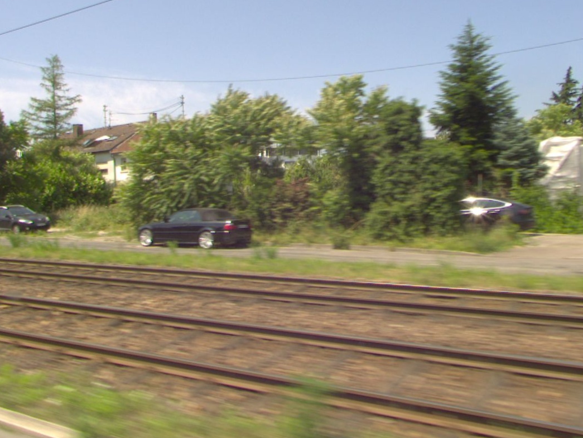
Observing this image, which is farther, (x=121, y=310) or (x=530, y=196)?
(x=530, y=196)

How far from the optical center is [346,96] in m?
20.7

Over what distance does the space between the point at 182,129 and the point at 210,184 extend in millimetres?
2552

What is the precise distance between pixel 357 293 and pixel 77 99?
45.2 meters

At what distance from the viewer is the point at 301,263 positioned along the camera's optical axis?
39.5ft

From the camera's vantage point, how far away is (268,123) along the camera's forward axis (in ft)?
70.7

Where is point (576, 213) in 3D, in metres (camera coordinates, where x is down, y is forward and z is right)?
(-0.22, 21.17, 11.01)

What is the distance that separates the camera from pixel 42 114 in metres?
47.2

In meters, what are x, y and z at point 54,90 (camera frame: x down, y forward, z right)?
(-10.82, 47.79, -20.76)

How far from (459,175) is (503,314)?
11.0 metres

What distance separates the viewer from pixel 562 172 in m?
26.5

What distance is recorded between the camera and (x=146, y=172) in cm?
2330

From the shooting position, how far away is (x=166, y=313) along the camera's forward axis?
7410 mm

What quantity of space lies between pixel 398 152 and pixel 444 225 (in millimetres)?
2849

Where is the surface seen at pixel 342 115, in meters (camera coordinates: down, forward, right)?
(-3.34, 18.37, 1.73)

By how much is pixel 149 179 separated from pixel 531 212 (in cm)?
1506

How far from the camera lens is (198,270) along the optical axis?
12321 mm

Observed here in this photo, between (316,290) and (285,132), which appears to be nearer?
(316,290)

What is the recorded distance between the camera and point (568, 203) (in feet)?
69.8

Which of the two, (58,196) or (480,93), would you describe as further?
(58,196)

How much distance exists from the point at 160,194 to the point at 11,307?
1408 cm

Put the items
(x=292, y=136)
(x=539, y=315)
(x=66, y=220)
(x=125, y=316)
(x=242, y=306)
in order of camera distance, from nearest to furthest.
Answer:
(x=539, y=315) < (x=125, y=316) < (x=242, y=306) < (x=292, y=136) < (x=66, y=220)

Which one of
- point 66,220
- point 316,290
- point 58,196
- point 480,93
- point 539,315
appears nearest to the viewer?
point 539,315
